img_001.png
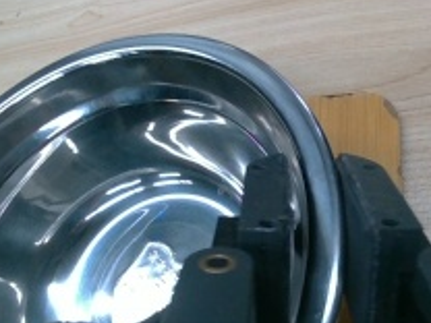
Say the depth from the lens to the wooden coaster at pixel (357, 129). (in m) 0.151 metres.
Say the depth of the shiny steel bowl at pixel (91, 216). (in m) 0.165 metres.
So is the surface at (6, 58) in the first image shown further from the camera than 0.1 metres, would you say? Yep.
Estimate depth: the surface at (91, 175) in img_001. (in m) 0.162 metres.
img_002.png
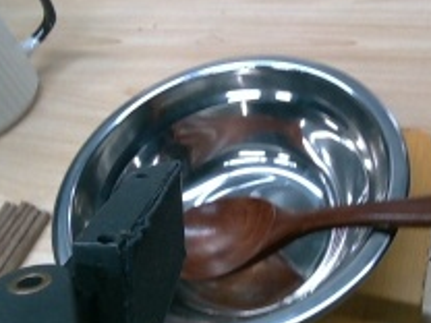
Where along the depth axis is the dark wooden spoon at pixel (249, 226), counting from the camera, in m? 0.180 metres.
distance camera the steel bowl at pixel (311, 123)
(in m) 0.203 metres.
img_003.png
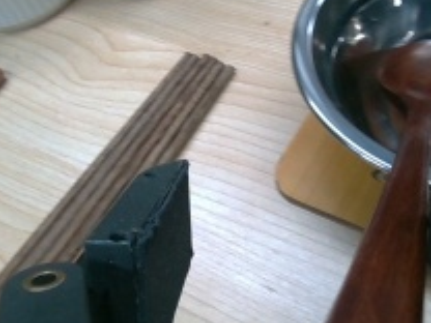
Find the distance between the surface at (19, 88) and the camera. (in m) 0.271 metres.
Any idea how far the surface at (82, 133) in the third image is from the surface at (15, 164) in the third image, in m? 0.036 metres.
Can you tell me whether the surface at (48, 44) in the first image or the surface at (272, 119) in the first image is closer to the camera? The surface at (272, 119) in the first image.
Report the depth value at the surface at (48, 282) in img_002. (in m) 0.069 metres.
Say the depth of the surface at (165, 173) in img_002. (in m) 0.098 metres.
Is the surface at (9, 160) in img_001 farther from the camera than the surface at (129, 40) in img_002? Nope.
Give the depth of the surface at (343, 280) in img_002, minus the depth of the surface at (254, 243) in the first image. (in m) 0.061 metres.
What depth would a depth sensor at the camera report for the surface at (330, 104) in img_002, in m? 0.194 metres.
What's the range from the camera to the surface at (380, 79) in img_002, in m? 0.253 metres.
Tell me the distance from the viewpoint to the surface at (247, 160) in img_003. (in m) 0.201 metres.
